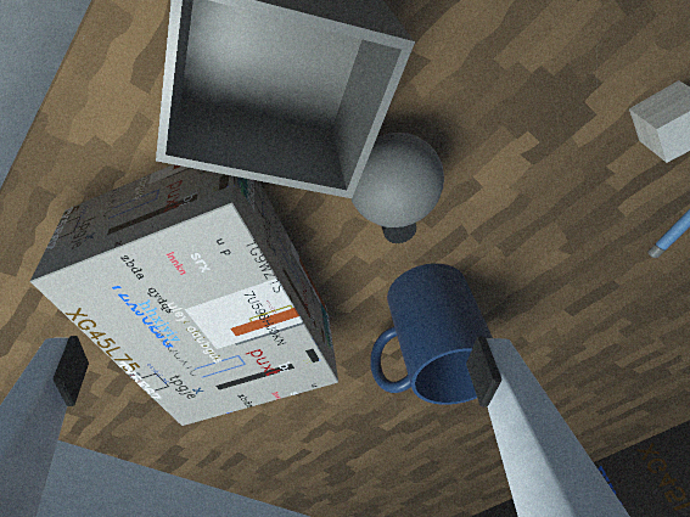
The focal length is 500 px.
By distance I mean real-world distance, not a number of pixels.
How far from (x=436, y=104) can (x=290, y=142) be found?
112 millimetres

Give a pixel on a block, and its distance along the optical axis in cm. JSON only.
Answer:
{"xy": [674, 121], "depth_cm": 36.7}

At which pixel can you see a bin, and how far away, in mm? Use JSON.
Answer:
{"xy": [278, 78], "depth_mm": 333}

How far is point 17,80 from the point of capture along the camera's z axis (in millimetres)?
862

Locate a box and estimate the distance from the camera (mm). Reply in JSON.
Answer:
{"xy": [191, 292], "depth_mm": 336}

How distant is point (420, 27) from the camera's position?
33.1 centimetres

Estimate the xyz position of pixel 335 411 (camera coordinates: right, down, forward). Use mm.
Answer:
(-14, 187, 608)

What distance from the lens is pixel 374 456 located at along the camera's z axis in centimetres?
69.1

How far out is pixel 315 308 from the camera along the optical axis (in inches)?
17.11

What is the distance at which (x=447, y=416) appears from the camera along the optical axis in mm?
643

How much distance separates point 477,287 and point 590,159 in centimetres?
14.6

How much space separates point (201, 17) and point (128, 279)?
0.571 feet

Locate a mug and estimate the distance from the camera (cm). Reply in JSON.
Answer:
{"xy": [432, 332], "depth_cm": 41.2}

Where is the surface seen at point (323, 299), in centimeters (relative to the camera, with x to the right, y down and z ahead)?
(-2.2, 4.0, 48.0)

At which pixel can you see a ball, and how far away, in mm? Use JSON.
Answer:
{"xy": [399, 181], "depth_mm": 331}

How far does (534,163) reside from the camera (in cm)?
41.3

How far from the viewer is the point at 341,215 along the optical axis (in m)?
0.419

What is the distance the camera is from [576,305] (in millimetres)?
533

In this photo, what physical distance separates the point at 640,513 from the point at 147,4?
80.6cm
